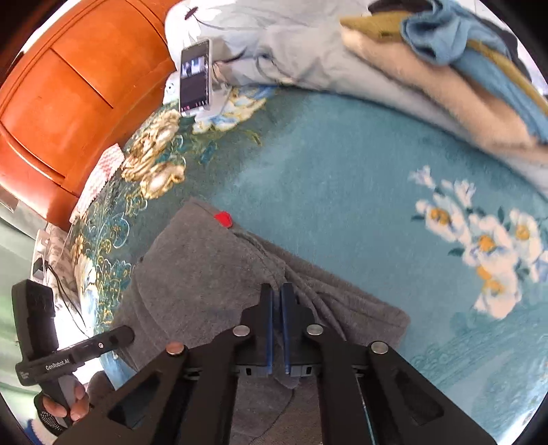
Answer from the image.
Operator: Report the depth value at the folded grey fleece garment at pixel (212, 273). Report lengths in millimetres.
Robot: 141 millimetres
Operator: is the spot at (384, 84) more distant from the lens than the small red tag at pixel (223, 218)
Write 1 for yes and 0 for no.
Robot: 1
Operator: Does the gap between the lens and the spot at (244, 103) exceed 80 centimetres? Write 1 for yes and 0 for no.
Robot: 0
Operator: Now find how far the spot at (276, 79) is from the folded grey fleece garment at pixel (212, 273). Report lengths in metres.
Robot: 0.340 metres
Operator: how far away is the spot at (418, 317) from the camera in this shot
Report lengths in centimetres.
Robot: 13.5 centimetres
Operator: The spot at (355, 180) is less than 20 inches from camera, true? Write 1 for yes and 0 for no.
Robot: 1
